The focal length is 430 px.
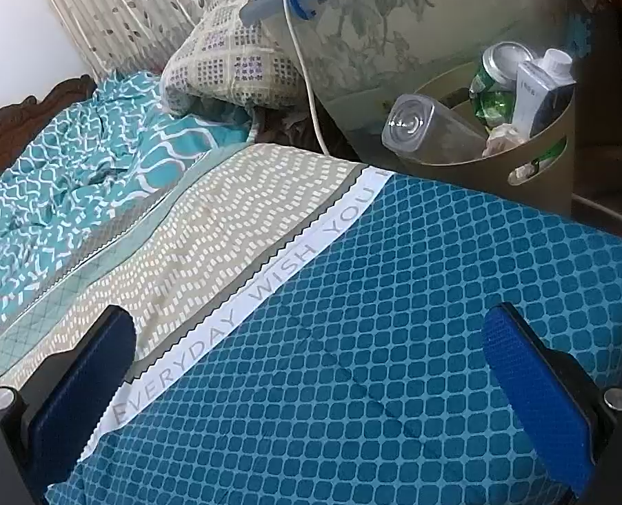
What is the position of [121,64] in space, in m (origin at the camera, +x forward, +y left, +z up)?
(2.078, 1.096, 1.047)

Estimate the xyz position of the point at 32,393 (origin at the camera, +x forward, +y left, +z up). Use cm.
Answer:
(7.2, 5.8, -3.2)

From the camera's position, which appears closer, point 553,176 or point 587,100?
point 553,176

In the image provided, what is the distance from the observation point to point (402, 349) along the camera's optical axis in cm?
24.4

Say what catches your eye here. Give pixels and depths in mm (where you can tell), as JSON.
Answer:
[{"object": "lidded storage box", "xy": [447, 8], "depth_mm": 433}, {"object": "clear plastic bottle", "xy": [433, 129]}, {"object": "tan bin", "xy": [502, 160], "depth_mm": 346}, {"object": "white cable", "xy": [302, 63]}, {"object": "green can", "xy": [498, 77], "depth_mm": 374}, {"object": "white carton", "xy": [543, 91], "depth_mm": 319}]

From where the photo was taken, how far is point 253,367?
11.67 inches

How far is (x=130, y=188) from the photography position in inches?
31.55

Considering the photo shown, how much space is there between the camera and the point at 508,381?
0.334ft

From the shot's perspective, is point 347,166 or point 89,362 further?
point 347,166

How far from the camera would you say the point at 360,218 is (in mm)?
357

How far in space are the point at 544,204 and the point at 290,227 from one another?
26.2 cm

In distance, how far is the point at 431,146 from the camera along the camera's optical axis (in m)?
0.372

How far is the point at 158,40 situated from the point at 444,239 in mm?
1931

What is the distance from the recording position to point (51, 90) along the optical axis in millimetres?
2036

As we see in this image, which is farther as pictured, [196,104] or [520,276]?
[196,104]

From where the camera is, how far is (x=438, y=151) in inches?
14.84

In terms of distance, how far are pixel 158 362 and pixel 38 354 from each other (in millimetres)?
297

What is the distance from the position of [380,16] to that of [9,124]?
226.9 cm
